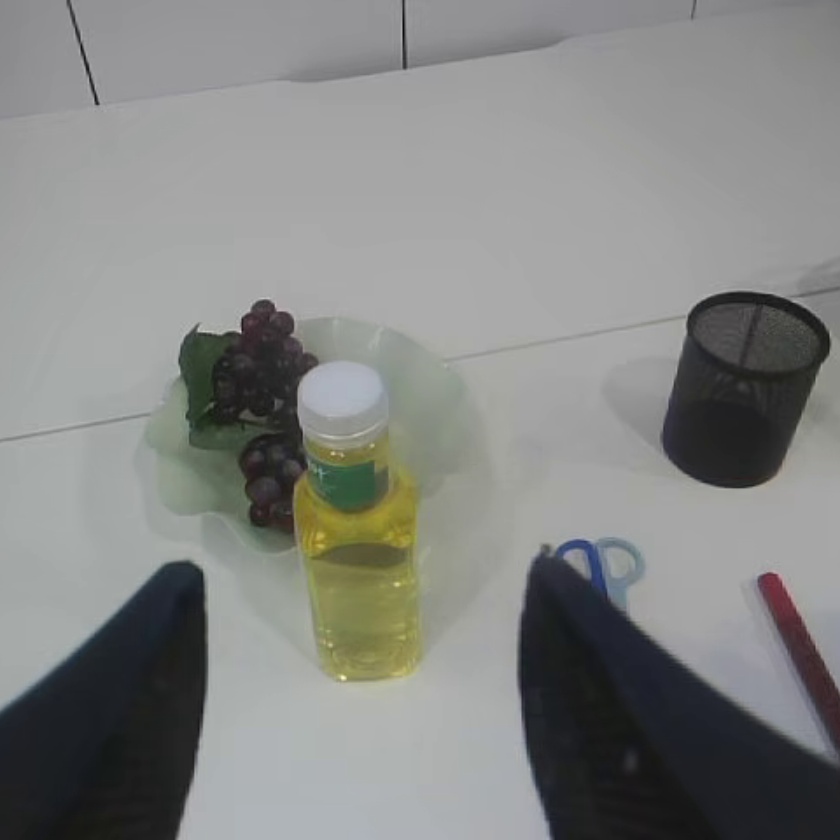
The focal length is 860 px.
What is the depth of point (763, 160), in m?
0.878
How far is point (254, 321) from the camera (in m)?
0.608
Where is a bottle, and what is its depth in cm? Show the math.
Position in the image: (356, 499)
Edges: (296, 522), (415, 519)
Size in pixels = sqrt((415 - 296)^2 + (522 - 519)^2) = 119 px
Physical size: about 5.7 cm
Distance = focal length * physical size / size in pixels = 860 * 5.7 / 119 = 41.2 cm
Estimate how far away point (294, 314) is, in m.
0.748
